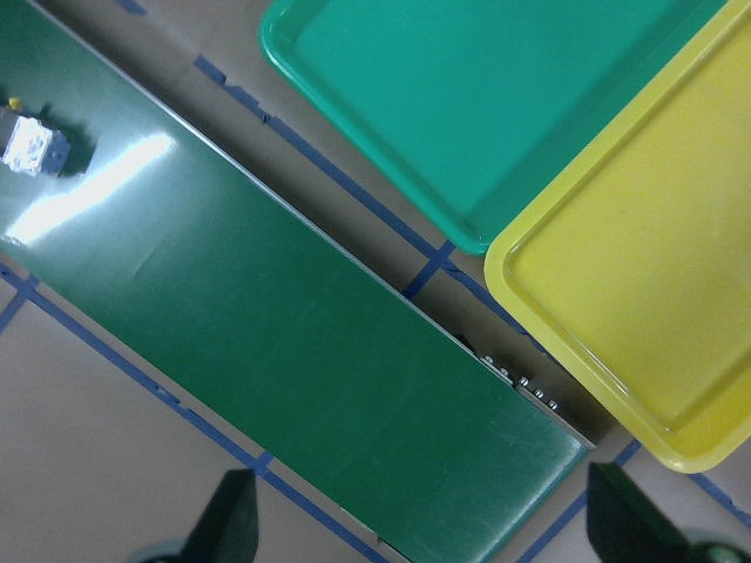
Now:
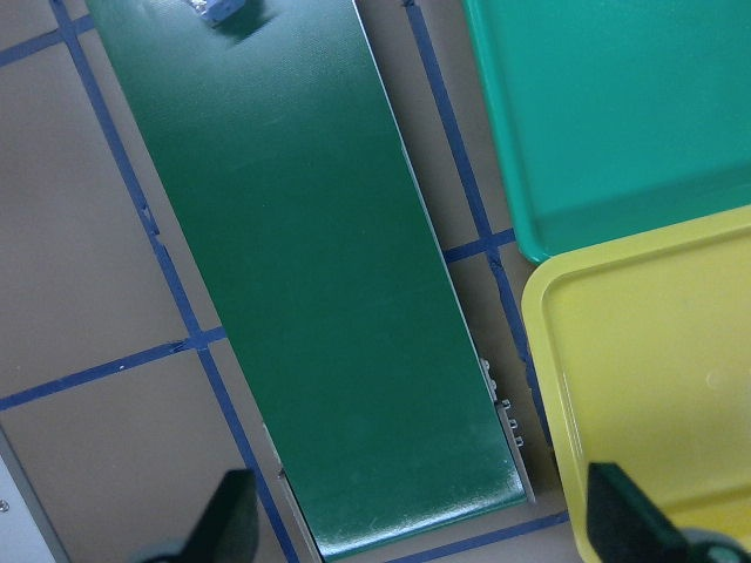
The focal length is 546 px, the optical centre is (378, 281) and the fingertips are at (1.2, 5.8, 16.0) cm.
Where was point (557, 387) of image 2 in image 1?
[564, 344]
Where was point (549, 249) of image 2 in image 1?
[484, 238]
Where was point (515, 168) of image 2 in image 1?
[420, 192]
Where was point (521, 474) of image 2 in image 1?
[571, 432]
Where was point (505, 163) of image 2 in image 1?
[409, 194]
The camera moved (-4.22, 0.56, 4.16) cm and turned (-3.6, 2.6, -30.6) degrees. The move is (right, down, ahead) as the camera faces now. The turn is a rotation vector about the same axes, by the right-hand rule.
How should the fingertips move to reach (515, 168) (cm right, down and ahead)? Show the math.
Match in image 1: (420, 192)
Lens distortion: small
With the camera's turn undone = (420, 192) rotated by (3.6, -2.6, 30.6) degrees = (445, 186)
Shift in x = 445 - 515 = -70 px
Pixels from centre = 445 - 378 = 67 px
Depth = (focal length * move right - pixels from centre * move ahead) / shift = (546 * (-4.22) - 67 * 4.16) / (-70) = (-2304.12 - 278.72) / (-70) = -2582.84 / (-70) = 36.9 cm
Right of the camera = (x - centre x) * depth / focal length = (515 - 378) * 36.9 / 546 = 9.3 cm
Down from the camera = (y - centre y) * depth / focal length = (168 - 281) * 36.9 / 546 = -7.6 cm
Offset = (right, down, depth) - fingertips = (9.3, -7.6, 36.9) - (1.2, 5.8, 16.0) = (8.1, -13.4, 20.9) cm
Is that point where the fingertips would close? no
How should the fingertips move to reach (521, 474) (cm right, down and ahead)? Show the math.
Match in image 1: (571, 432)
Lens distortion: small
With the camera's turn undone = (571, 432) rotated by (3.6, -2.6, 30.6) degrees = (450, 464)
Shift in x = 450 - 521 = -71 px
Pixels from centre = 450 - 378 = 72 px
Depth = (focal length * move right - pixels from centre * move ahead) / shift = (546 * (-4.22) - 72 * 4.16) / (-71) = (-2304.12 - 299.52) / (-71) = -2603.64 / (-71) = 36.7 cm
Right of the camera = (x - centre x) * depth / focal length = (521 - 378) * 36.7 / 546 = 9.6 cm
Down from the camera = (y - centre y) * depth / focal length = (474 - 281) * 36.7 / 546 = 13.0 cm
Offset = (right, down, depth) - fingertips = (9.6, 13.0, 36.7) - (1.2, 5.8, 16.0) = (8.4, 7.2, 20.7) cm
Is that point where the fingertips would close? no
